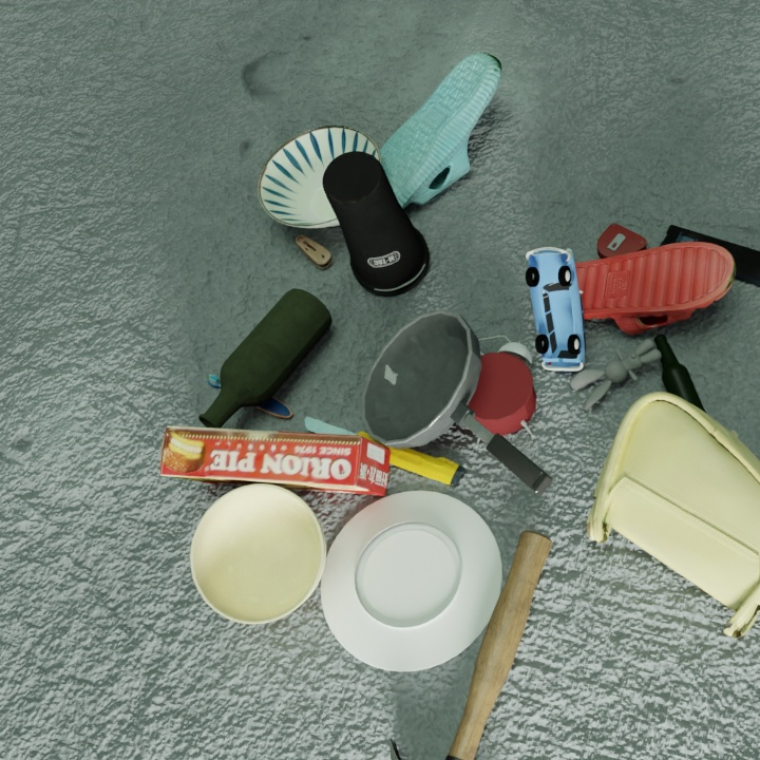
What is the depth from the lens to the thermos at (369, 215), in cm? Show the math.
Edge pixels: (333, 158), (410, 289)
Real size across the line of sight ≈ 18.9 cm
Apparent size = √((410 - 333)² + (289 - 158)²) = 152 px
Focal length ≈ 970 px
Distance from the camera = focal length × real size / apparent size = 970 × 18.9 / 152 = 120.6 cm
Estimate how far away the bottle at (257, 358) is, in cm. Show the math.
Edge pixels: (314, 295), (206, 427)
Real size across the line of sight ≈ 21.2 cm
Apparent size = √((314 - 206)² + (427 - 295)²) = 171 px
Distance from the camera = focal length × real size / apparent size = 970 × 21.2 / 171 = 120.3 cm
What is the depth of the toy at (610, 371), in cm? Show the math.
Edge pixels: (584, 407), (660, 351)
Real size across the line of sight ≈ 11.2 cm
Apparent size = √((660 - 584)² + (407 - 351)²) = 94 px
Distance from the camera = focal length × real size / apparent size = 970 × 11.2 / 94 = 115.6 cm
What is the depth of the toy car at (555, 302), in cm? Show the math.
Edge pixels: (546, 247), (565, 372)
Real size across the line of sight ≈ 15.2 cm
Apparent size = √((565 - 546)² + (372 - 247)²) = 126 px
Distance from the camera = focal length × real size / apparent size = 970 × 15.2 / 126 = 117.0 cm
